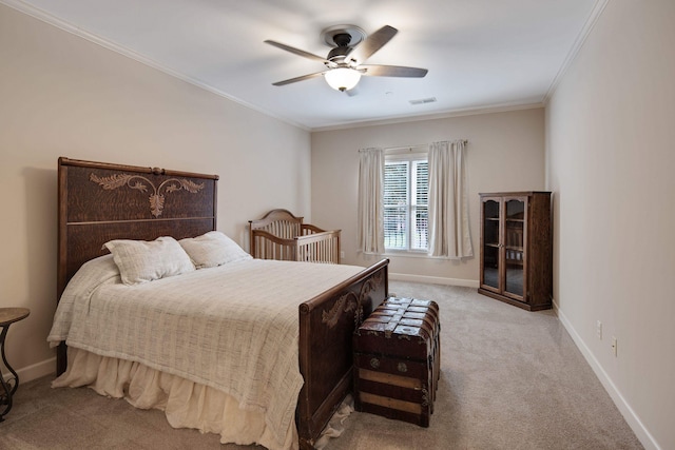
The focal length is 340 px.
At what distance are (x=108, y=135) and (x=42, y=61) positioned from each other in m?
0.63

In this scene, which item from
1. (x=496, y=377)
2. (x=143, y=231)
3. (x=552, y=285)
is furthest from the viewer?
(x=552, y=285)

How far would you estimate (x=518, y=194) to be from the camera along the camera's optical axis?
4129 millimetres

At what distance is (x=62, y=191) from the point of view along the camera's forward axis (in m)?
2.43

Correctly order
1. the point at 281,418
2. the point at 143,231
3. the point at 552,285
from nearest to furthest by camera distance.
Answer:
the point at 281,418 → the point at 143,231 → the point at 552,285

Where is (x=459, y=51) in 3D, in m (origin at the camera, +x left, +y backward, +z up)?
(-1.11, -3.13, 1.59)

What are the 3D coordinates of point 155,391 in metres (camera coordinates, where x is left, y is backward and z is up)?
(1.10, -2.08, -1.01)

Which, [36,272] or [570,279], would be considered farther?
[570,279]

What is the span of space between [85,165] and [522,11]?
3417 mm

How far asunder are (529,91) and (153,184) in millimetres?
4400

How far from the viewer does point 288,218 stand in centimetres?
537

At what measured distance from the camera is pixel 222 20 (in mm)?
2590

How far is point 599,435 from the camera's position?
1.82 metres

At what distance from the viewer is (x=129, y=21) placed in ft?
8.55

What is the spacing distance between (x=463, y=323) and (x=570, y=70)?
8.83 feet

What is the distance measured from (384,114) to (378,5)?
2.94 metres

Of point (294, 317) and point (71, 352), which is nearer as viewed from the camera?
point (294, 317)

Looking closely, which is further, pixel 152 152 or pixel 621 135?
pixel 152 152

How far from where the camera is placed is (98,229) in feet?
8.82

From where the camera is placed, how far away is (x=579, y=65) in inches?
118

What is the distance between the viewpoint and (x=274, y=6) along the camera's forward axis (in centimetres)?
242

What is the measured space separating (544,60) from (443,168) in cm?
205

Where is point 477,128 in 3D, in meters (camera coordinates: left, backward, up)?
(-2.06, -5.07, 1.43)
